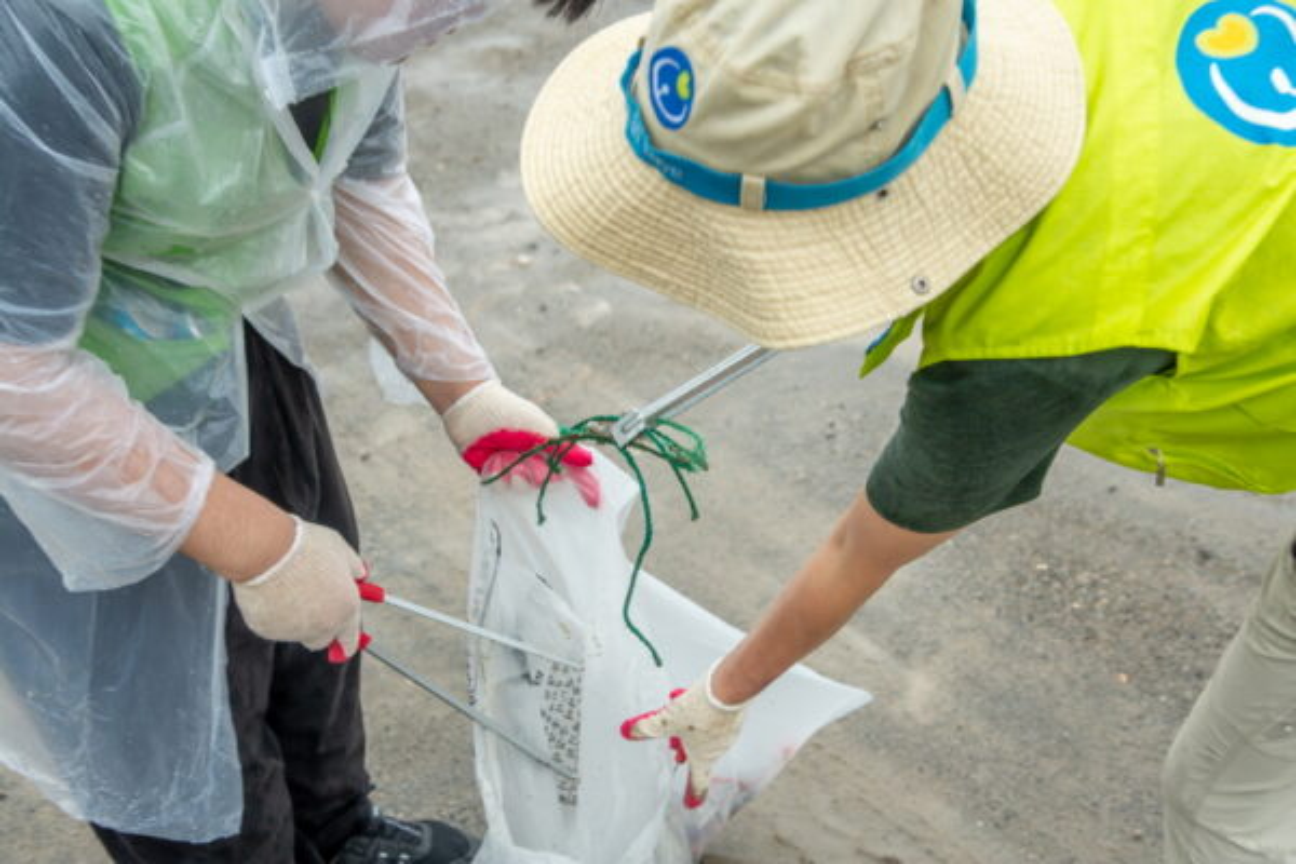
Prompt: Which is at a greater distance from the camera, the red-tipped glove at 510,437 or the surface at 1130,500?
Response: surface at 1130,500

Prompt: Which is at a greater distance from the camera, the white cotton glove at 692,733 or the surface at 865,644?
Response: surface at 865,644

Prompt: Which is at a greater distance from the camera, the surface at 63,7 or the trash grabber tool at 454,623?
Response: trash grabber tool at 454,623

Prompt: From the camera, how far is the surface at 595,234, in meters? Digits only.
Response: 1.57

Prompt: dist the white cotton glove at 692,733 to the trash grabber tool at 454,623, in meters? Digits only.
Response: 0.25

